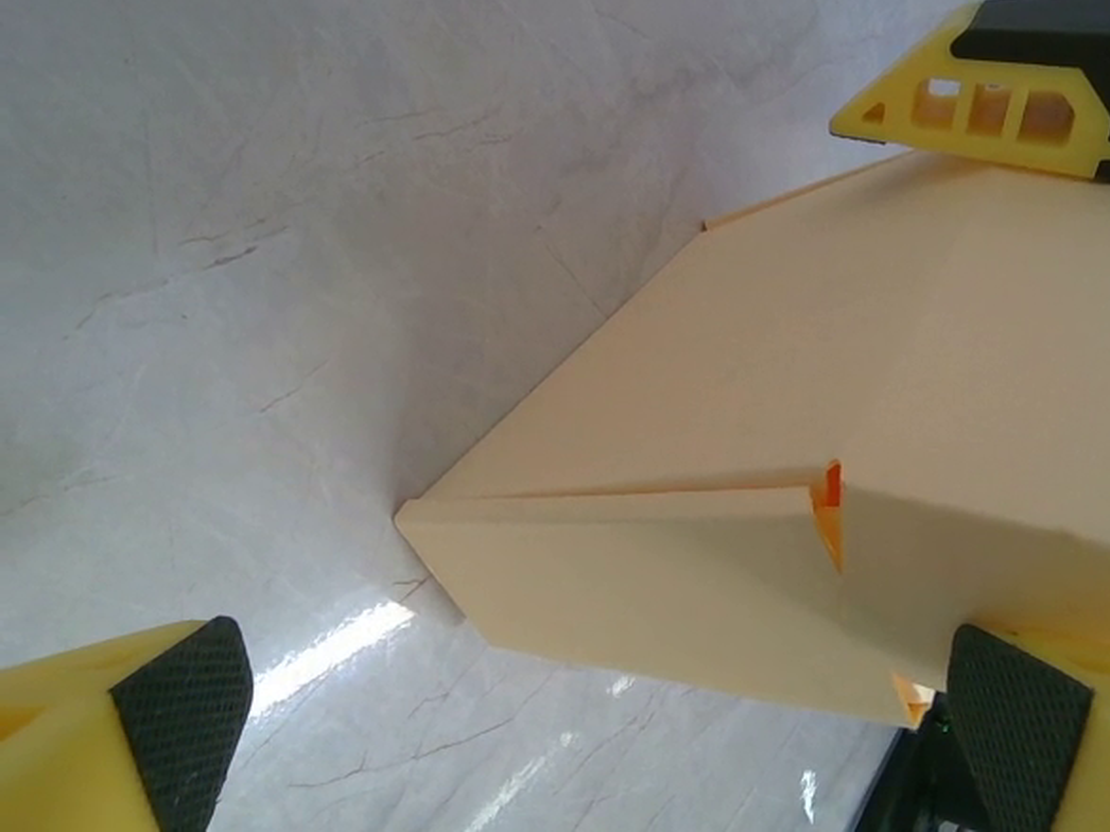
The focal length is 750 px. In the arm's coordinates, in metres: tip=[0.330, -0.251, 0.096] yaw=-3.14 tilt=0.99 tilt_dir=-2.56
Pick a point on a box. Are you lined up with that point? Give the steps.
Box: pixel (889, 416)
Where the gripper would land if it went straight down: (277, 573)
Offset right in the image ≈ 0.035 m
Offset up in the image ≈ 0.030 m
Image right, in the arm's axes = (cos(yaw), sin(yaw)) = (cos(-3.14), sin(-3.14)) = (-1.000, -0.002)
Image up, in the arm's axes = (-sin(yaw), cos(yaw)) = (0.002, -1.000)
Move = offset right × image right + offset up × image up = 0.035 × (-1.000, -0.002) + 0.030 × (0.002, -1.000) = (-0.035, -0.030) m
Goal = tip + move = (0.330, -0.251) + (-0.035, -0.030) = (0.295, -0.281) m
Distance to move = √((-0.035)² + (-0.030)²) = 0.046 m
Lined up (within 0.02 m)? 0.046 ≥ 0.02, so no
